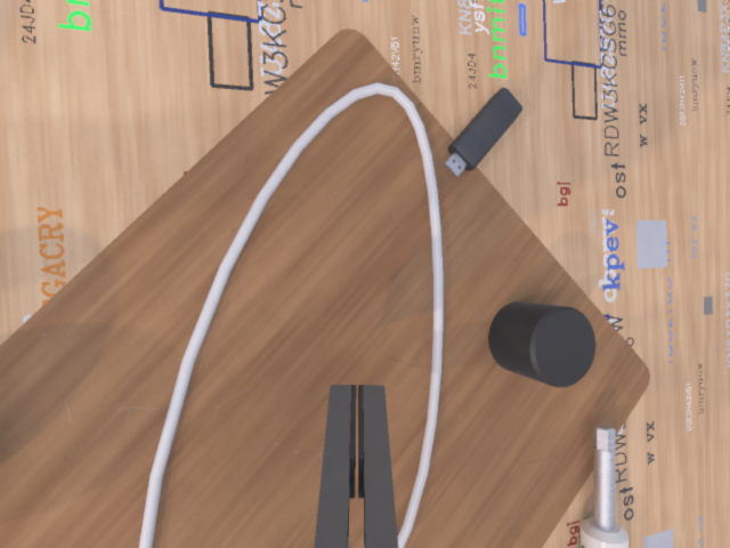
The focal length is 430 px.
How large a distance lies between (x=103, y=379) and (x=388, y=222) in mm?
118

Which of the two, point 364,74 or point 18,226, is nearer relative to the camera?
point 18,226

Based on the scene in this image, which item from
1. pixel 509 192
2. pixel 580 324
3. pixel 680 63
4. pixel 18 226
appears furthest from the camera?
pixel 680 63

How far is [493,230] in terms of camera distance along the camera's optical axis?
0.194m

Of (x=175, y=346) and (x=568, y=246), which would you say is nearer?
(x=175, y=346)

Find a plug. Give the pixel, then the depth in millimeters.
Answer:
[483, 133], 183 millimeters

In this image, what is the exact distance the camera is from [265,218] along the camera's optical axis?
0.163 meters

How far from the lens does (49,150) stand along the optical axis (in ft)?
0.464

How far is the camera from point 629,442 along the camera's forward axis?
0.723 feet

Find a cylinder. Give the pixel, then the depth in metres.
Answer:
[543, 343], 0.166 metres

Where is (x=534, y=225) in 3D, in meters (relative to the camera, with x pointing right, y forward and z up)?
(0.079, 0.201, 0.023)

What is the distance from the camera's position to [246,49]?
0.526 feet

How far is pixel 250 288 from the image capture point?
0.161 metres

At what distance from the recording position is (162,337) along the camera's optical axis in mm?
152

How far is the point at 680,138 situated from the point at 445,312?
0.165m

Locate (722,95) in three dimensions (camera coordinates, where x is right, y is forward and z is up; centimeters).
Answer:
(19.7, 23.9, 9.9)

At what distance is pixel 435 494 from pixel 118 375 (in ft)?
0.443

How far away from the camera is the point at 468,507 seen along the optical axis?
0.627 ft

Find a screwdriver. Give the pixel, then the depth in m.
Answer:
(603, 497), 0.198 m

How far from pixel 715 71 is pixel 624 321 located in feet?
0.489
